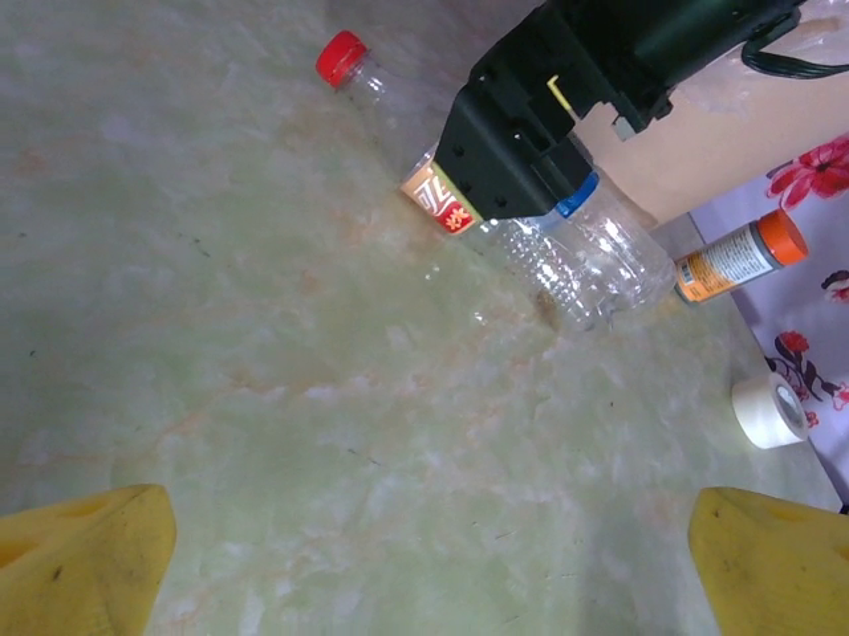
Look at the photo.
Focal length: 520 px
Q1. Is the gripper opening of 3 cm wide enough to fit around the orange-capped vial? Yes or no?
A1. No

Q2. When the tape roll is moved to the orange-capped vial, is the motion up or down in the image?
A2. Up

Q3. Does the orange-capped vial have to shift right or left so it's in the horizontal middle of the photo?
A3. Left

